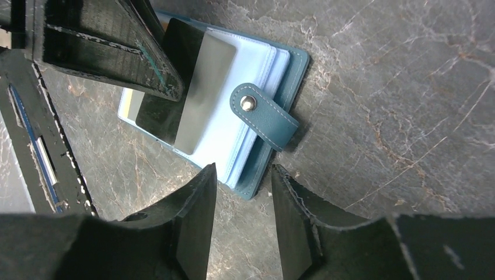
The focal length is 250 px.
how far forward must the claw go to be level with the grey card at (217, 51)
7.4cm

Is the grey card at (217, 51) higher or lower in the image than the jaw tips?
higher

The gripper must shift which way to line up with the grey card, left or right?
left

